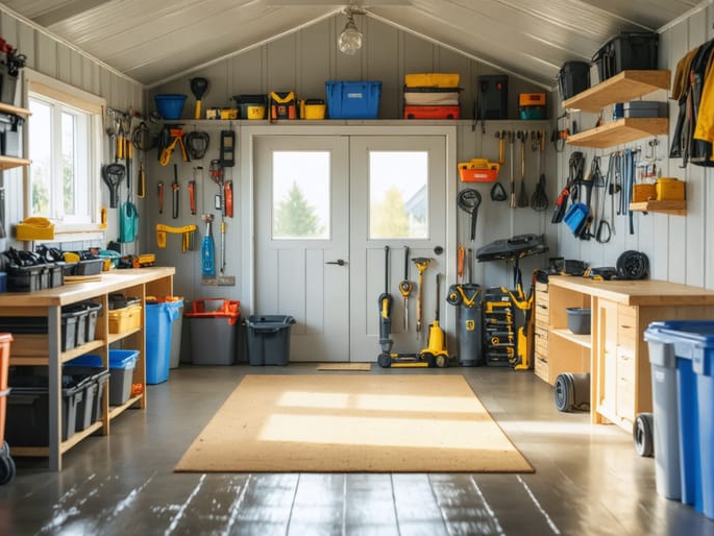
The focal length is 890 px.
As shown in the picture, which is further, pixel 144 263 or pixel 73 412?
pixel 144 263

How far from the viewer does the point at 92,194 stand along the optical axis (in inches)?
294

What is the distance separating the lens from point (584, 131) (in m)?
7.16

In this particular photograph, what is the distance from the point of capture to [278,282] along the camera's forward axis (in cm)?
892

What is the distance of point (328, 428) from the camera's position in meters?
5.92

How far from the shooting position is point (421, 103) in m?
8.80

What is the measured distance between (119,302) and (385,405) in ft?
6.86

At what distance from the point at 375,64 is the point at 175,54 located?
202 cm

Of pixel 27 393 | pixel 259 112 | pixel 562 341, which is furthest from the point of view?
pixel 259 112

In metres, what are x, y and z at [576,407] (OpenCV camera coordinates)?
(1.60, 1.01, 6.49)

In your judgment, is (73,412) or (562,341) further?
(562,341)

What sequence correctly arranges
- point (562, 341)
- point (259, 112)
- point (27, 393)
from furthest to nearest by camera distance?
1. point (259, 112)
2. point (562, 341)
3. point (27, 393)

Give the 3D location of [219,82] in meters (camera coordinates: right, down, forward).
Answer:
(-1.38, -1.86, 8.98)

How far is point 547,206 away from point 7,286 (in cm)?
552

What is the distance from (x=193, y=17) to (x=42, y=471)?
13.2ft

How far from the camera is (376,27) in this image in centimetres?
895

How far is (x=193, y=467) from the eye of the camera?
490 cm

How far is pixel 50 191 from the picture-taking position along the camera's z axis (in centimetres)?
684

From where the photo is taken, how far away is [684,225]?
578cm

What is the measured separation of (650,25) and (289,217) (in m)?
4.04

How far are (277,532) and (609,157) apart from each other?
4.74m

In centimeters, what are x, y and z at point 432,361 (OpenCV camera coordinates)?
(72, 90, 860)

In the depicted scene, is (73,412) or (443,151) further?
(443,151)
